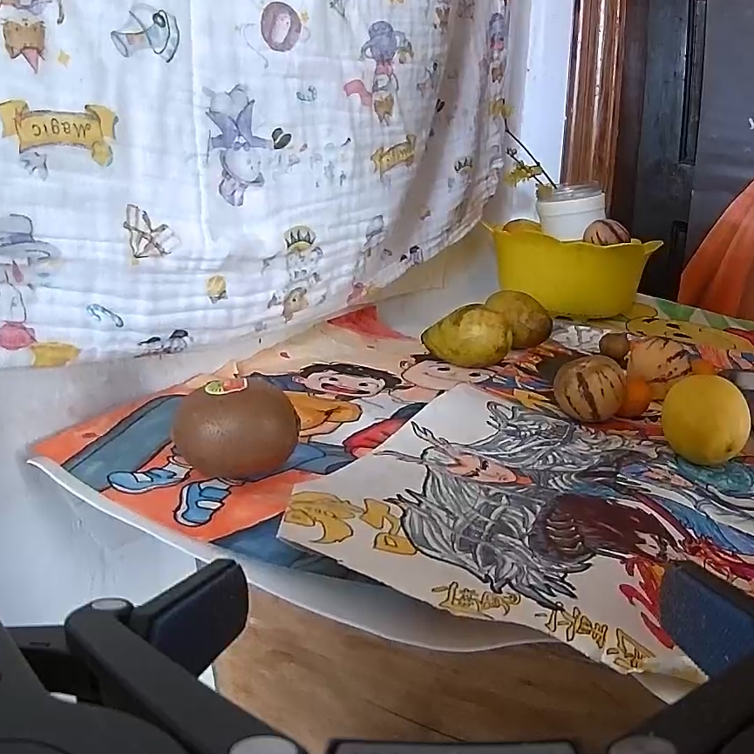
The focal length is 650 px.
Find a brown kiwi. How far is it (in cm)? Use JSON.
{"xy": [234, 429], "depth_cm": 29.1}
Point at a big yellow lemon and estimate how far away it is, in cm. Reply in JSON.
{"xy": [707, 417], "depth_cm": 36.5}
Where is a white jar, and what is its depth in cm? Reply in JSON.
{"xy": [572, 208], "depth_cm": 69.5}
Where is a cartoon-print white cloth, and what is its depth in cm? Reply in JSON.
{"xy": [99, 65], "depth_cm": 25.4}
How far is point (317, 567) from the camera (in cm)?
23.9
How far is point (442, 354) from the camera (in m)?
0.53
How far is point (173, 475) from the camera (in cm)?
29.8
